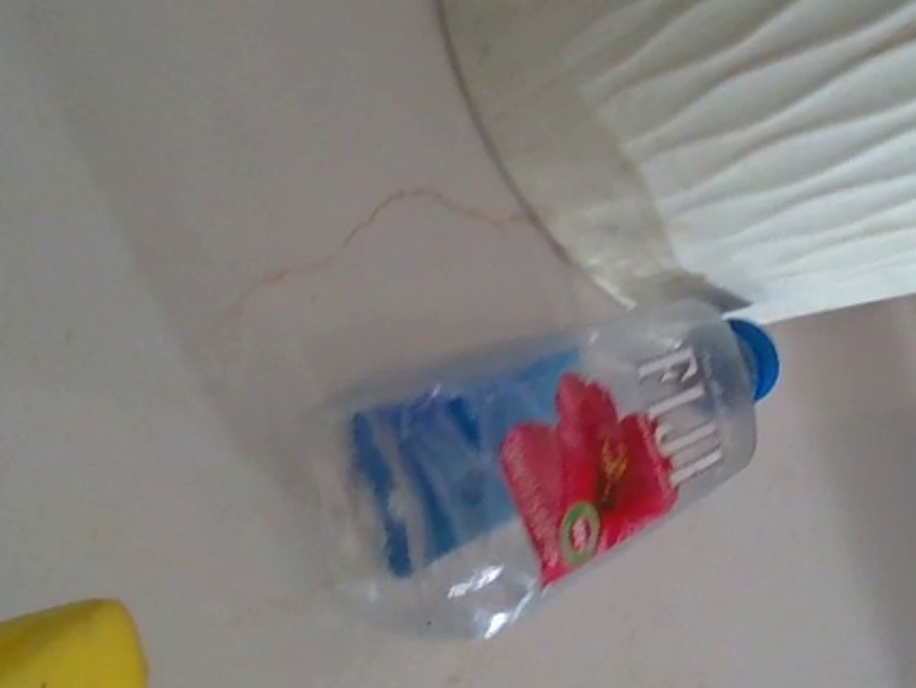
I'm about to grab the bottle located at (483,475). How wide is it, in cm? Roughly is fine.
5 cm

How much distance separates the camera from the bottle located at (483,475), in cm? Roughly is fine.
17 cm

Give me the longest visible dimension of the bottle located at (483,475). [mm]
117 mm

